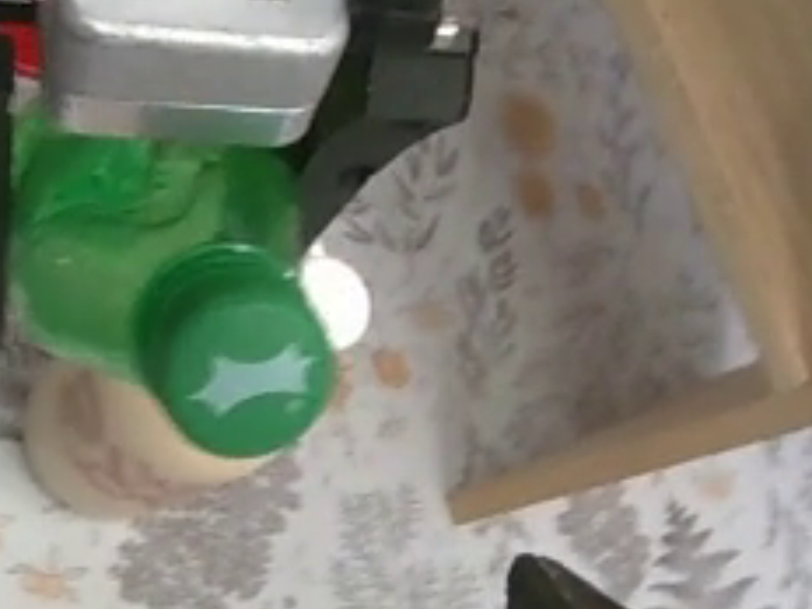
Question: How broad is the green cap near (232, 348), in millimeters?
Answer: Maybe 28 millimeters.

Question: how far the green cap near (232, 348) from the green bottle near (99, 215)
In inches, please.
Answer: Looks like 2.8 inches.

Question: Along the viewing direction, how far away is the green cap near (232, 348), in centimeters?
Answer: It's 21.7 centimeters away.

